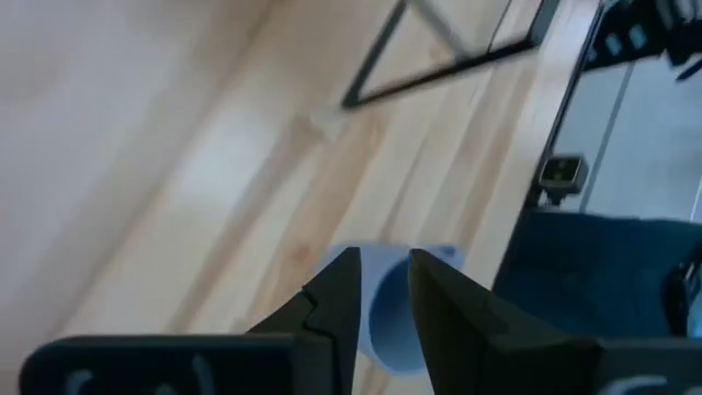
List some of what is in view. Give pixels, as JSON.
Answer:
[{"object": "pale mug", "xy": [400, 318]}]

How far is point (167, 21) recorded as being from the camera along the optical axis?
0.24m

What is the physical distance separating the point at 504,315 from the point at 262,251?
0.801ft

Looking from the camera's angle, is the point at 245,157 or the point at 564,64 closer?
the point at 245,157

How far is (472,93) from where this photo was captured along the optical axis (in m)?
0.41

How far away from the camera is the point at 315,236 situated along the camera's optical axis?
0.31 m

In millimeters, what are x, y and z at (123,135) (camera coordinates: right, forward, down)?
(-152, 232, -43)

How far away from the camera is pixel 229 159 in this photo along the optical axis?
269 mm

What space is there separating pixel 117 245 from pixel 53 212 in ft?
0.13

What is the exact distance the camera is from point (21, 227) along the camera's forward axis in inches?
8.19

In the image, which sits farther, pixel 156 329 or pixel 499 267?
pixel 499 267

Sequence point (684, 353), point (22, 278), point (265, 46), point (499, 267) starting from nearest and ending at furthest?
point (684, 353) < point (22, 278) < point (265, 46) < point (499, 267)

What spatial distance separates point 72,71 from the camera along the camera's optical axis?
216 mm

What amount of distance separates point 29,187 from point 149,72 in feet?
0.33

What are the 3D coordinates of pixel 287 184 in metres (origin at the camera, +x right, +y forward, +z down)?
(-0.055, 0.294, -0.013)

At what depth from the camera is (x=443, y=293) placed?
0.07 m

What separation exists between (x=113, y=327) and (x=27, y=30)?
0.618 feet

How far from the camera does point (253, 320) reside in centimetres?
28.6
